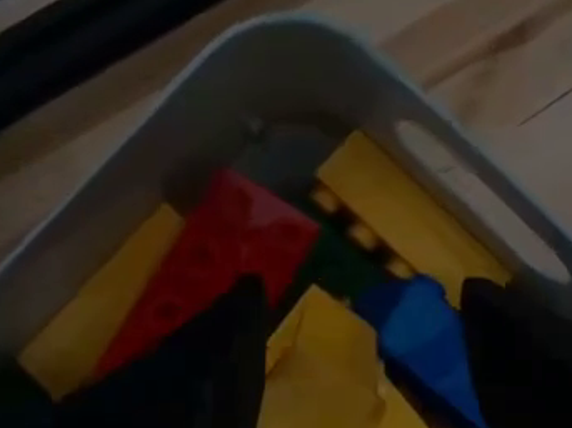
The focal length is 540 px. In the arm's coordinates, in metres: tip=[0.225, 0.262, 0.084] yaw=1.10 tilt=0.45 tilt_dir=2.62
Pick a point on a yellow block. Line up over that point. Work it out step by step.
Yellow block: pixel (319, 390)
Where the gripper would land: (358, 296)
Error right in the image ≈ -0.011 m
Error up in the image ≈ -0.021 m
Image right, in the arm's axes = (cos(yaw), sin(yaw)) = (cos(1.10), sin(1.10)) = (0.454, 0.891)
Image up, in the arm's axes = (-sin(yaw), cos(yaw)) = (-0.891, 0.454)
Move = error right · image right + error up · image up = -0.011 · (0.454, 0.891) + (-0.021) · (-0.891, 0.454) = (0.014, -0.019) m
New position = tip + move = (0.225, 0.262) + (0.014, -0.019) = (0.239, 0.243) m
Distance to move = √(0.014² + (-0.019)²) = 0.024 m
Lined up to begin with (within 0.02 m)? 0.024 ≥ 0.02, so no
